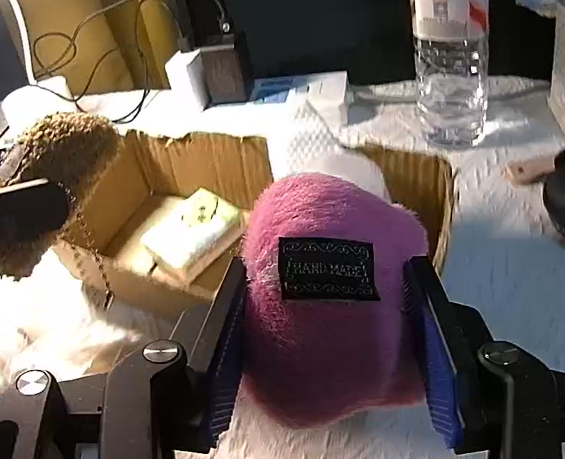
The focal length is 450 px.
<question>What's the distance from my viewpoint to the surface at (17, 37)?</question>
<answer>57.1 centimeters</answer>
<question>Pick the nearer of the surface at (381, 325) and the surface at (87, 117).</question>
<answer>The surface at (381, 325)</answer>
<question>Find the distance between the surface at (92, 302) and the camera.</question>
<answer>31.7 centimeters</answer>
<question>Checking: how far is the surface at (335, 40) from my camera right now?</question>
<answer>84.3 centimeters</answer>
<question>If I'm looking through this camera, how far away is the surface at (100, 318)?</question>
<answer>30.5 centimeters</answer>
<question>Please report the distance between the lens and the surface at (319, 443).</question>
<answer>21.7 centimeters</answer>
